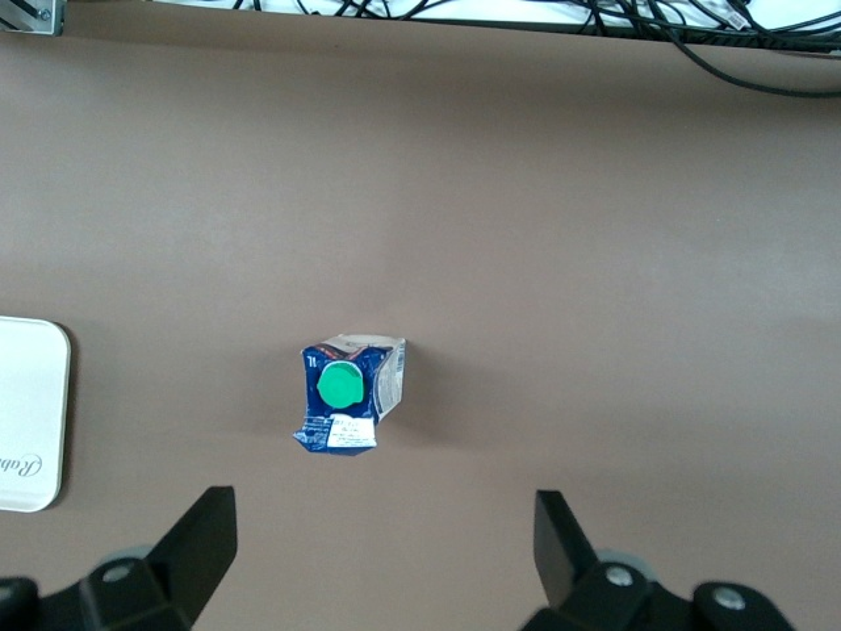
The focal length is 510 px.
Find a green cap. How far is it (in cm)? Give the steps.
Pixel: (339, 387)
Edges: (317, 385), (363, 385)
Span in pixels = 363 − 317 = 46 px
Physical span ≈ 3.4 cm
Depth = focal length × physical span / span in pixels = 510 × 3.4 / 46 = 37.7 cm
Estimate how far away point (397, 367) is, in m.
0.50
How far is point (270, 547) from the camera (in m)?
0.58
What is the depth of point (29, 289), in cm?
58.0
